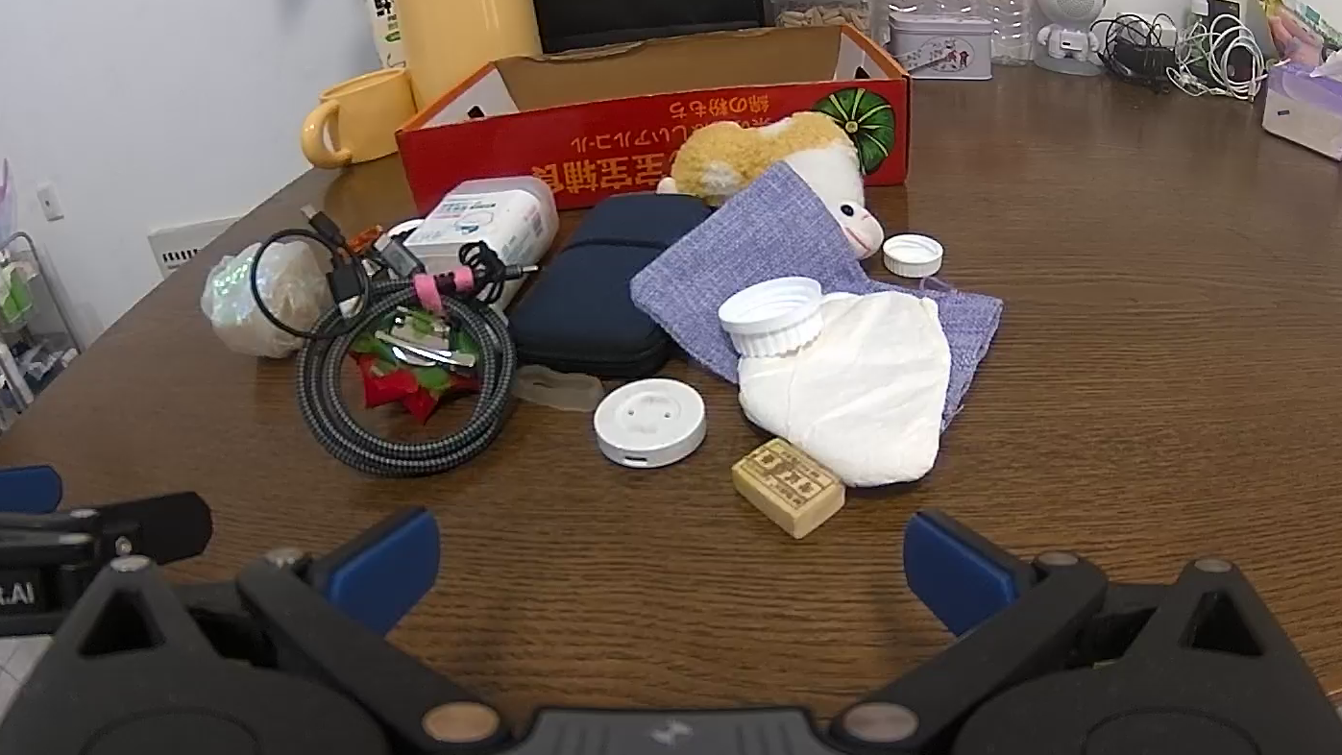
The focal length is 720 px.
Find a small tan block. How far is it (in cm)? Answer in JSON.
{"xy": [789, 484], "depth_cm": 21.9}
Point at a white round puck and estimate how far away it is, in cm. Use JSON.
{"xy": [648, 421], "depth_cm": 25.9}
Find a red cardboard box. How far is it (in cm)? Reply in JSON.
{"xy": [653, 139], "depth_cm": 42.6}
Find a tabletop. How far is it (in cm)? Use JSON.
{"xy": [1152, 326], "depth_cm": 28.2}
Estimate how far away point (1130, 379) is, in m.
0.254
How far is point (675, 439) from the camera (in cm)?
24.8
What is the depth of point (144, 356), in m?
0.381
